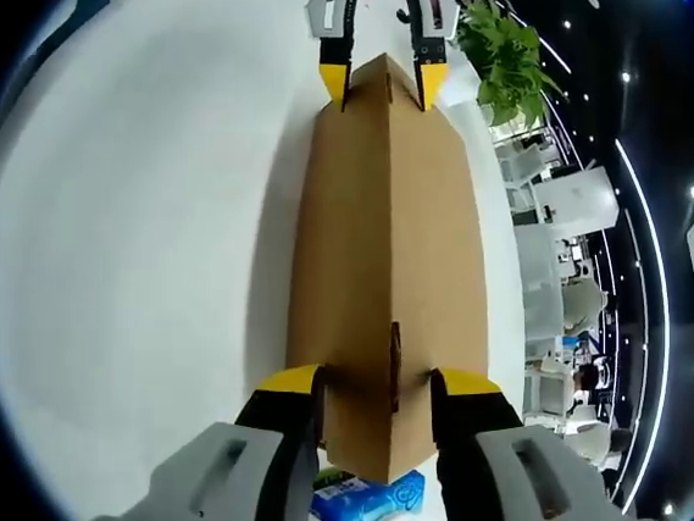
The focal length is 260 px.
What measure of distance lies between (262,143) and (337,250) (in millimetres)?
128

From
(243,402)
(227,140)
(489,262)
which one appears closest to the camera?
(243,402)

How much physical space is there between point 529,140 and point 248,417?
20.689ft

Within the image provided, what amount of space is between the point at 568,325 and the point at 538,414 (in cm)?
82.2

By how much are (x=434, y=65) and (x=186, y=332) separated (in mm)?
252

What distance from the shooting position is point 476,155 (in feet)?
2.175

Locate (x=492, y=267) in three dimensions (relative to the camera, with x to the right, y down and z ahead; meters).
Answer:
(0.346, 0.019, 0.547)

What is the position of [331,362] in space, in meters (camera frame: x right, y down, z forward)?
(-0.009, 0.054, 0.129)

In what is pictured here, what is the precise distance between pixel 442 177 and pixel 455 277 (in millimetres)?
74

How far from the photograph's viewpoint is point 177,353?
0.131 m

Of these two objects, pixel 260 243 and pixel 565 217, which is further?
pixel 565 217

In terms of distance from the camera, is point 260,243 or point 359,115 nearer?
point 359,115

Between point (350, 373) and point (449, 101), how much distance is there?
0.714 metres

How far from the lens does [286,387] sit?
0.090 metres

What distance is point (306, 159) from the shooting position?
0.230m

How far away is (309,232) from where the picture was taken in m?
0.186

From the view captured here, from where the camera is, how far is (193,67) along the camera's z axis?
0.502ft

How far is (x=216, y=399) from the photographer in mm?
141

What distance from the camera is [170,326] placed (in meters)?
0.132

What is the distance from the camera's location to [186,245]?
14.9 centimetres

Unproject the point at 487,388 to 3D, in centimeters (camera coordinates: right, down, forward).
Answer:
(5.3, 5.0, 8.0)

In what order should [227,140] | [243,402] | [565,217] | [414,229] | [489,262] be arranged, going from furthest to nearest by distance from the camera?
[565,217], [489,262], [227,140], [243,402], [414,229]

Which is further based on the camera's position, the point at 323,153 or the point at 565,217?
the point at 565,217
